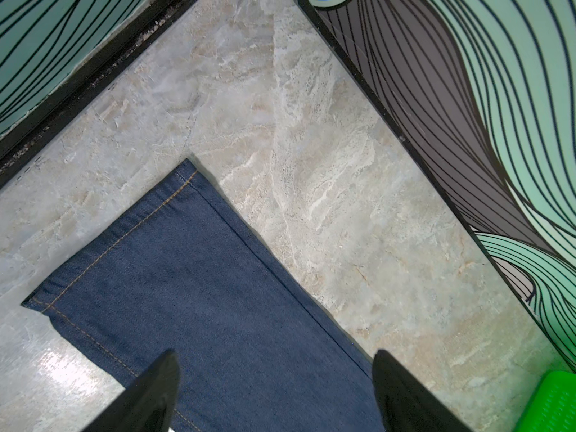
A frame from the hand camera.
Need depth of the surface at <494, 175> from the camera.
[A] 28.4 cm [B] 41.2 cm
A

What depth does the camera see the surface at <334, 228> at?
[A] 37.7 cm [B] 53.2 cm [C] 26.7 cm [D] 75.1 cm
C

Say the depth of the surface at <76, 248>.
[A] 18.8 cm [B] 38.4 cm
A

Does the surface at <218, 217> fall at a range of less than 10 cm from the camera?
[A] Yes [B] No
B

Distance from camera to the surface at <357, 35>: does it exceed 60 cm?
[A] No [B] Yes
A

